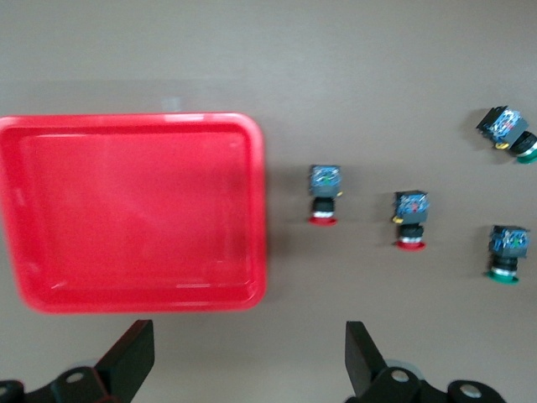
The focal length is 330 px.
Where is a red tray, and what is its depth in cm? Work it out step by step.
Position in the image: (135, 211)
Edge pixels: (131, 115), (134, 310)
Size in pixels = sqrt((134 - 131)^2 + (310 - 115)^2) = 195 px
True size ≈ 25.8 cm
Distance = focal length * true size / size in pixels = 330 * 25.8 / 195 = 43.7 cm
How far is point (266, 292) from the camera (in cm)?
47.1
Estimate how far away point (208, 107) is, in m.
0.407
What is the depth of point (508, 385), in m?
0.520
